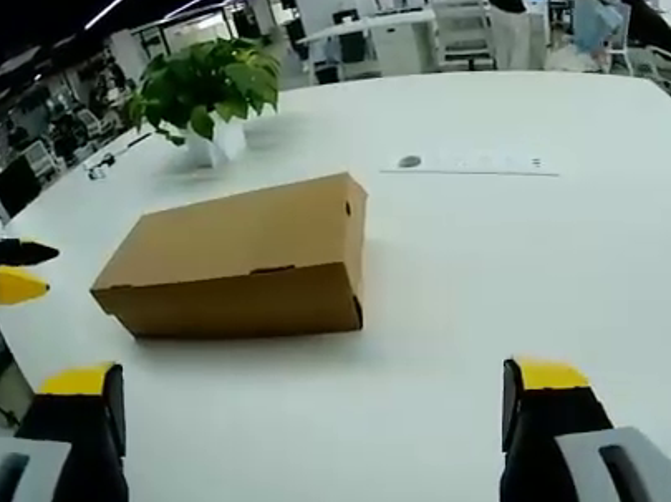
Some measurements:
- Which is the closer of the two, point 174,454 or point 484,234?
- Point 174,454
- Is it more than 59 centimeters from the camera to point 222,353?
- No
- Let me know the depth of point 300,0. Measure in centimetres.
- 434.8 centimeters
